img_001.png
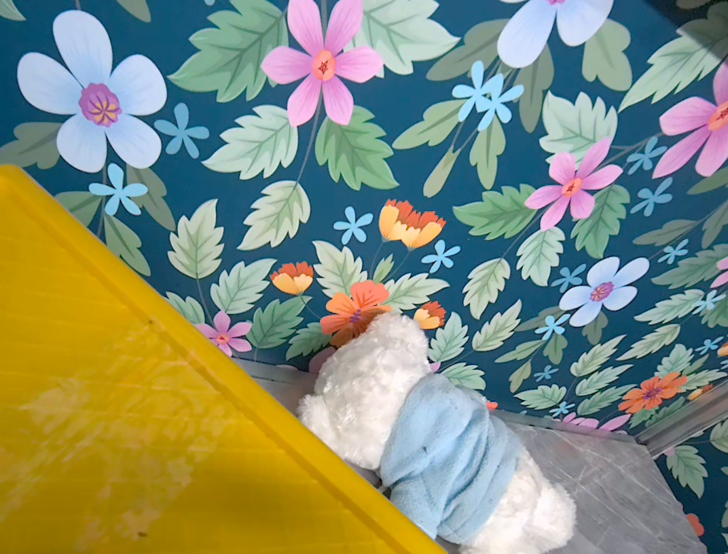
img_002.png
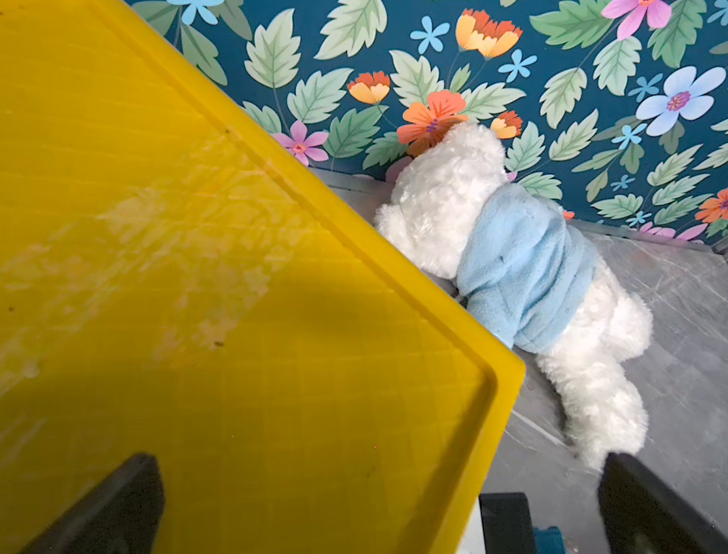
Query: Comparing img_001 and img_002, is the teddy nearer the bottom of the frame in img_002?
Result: No.
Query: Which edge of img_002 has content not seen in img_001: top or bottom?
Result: Bottom.
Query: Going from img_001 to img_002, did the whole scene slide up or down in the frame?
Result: Up.
